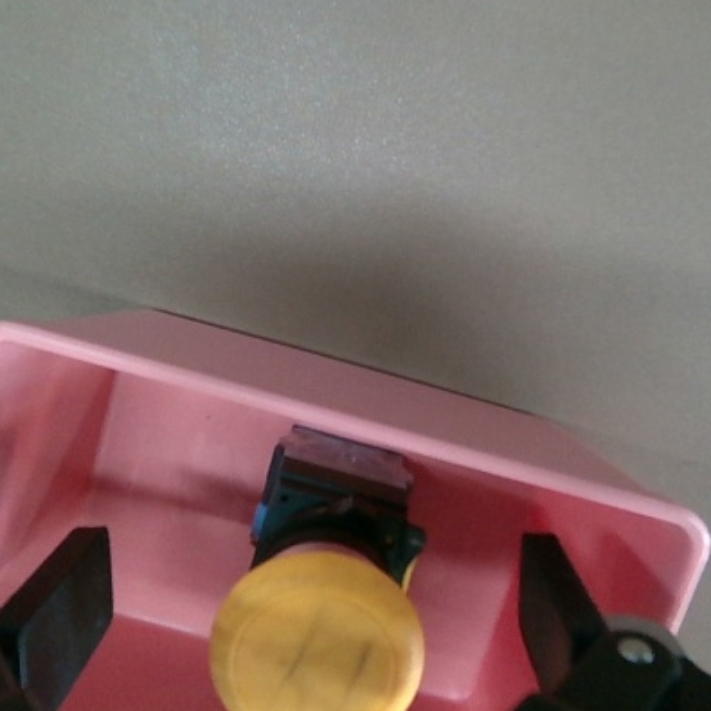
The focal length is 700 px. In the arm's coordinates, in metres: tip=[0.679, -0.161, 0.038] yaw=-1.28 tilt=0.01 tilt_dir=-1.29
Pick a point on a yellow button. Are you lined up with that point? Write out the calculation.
Yellow button: pixel (317, 636)
Going straight down, the gripper lands at: (322, 549)
Gap right in the picture ≈ 0.001 m
Gap up in the picture ≈ 0.006 m (as if seen from straight overhead; perspective puts the point's pixel below the landing spot)
Picture right, in the arm's axes = (cos(yaw), sin(yaw)) = (cos(-1.28), sin(-1.28)) = (0.287, -0.958)
Picture up, in the arm's axes = (-sin(yaw), cos(yaw)) = (0.958, 0.287)
Move = gap right · picture right + gap up · picture up = 0.001 · (0.287, -0.958) + 0.006 · (0.958, 0.287) = (0.006, 0.001) m
New position = tip + move = (0.679, -0.161) + (0.006, 0.001) = (0.685, -0.160) m
Distance to move = √(0.006² + 0.001²) = 0.006 m
Lined up (within 0.02 m)? 0.006 < 0.02, so yes
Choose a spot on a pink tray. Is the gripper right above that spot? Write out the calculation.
Pink tray: pixel (137, 423)
Going straight down, the gripper lands at: (322, 549)
Gap right in the picture ≈ -0.053 m
Gap up in the picture ≈ 0.020 m
Picture right, in the arm's axes = (cos(yaw), sin(yaw)) = (cos(-1.28), sin(-1.28)) = (0.287, -0.958)
Picture up, in the arm's axes = (-sin(yaw), cos(yaw)) = (0.958, 0.287)
Move = gap right · picture right + gap up · picture up = -0.053 · (0.287, -0.958) + 0.020 · (0.958, 0.287) = (0.004, 0.057) m
New position = tip + move = (0.679, -0.161) + (0.004, 0.057) = (0.683, -0.104) m
Distance to move = √(0.004² + 0.057²) = 0.057 m
Lined up (within 0.02 m)? 0.057 ≥ 0.02, so no
